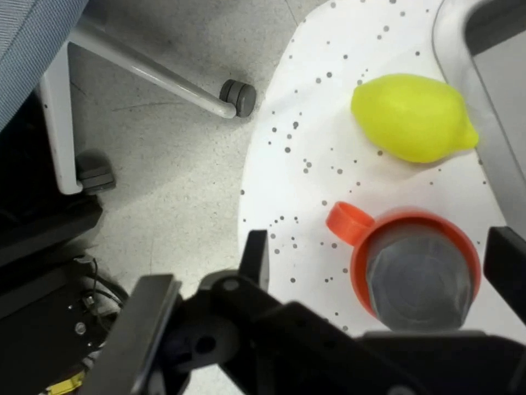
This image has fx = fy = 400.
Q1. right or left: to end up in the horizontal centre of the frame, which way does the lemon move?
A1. Left

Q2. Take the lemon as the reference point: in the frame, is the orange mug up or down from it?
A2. Down

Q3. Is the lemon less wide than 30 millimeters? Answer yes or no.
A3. No

